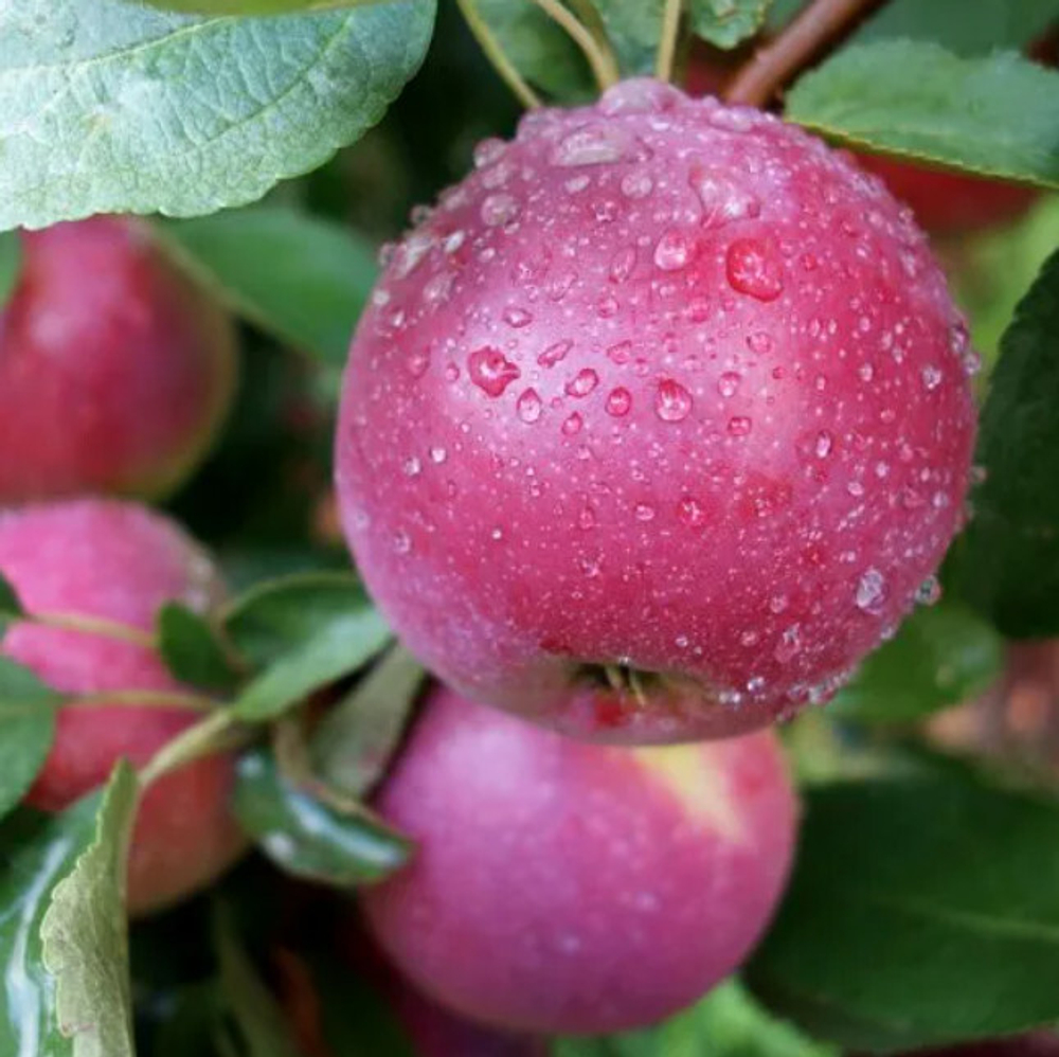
Camera distance of the green leaf @ column 284, row 273?
A) 16 in B) 11 in
A) 16 in
How wide is the pink apple @ column 654, row 419, so I know how far to open the claw?
A) 5 in B) 9 in C) 3 in D) 17 in
C) 3 in
Before I go further, how long is the apple stem @ column 143, row 700? I need it in inches. Roughly is fine.
1 in.
